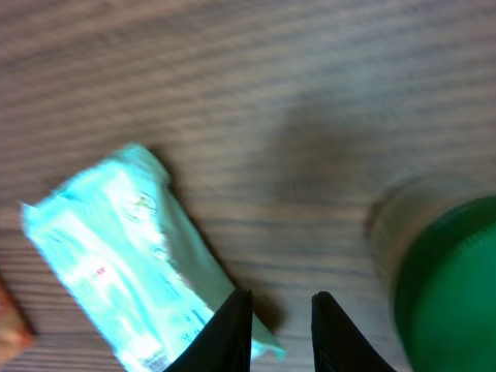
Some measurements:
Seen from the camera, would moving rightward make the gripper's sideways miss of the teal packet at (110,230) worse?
yes

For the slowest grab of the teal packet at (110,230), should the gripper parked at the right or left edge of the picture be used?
right

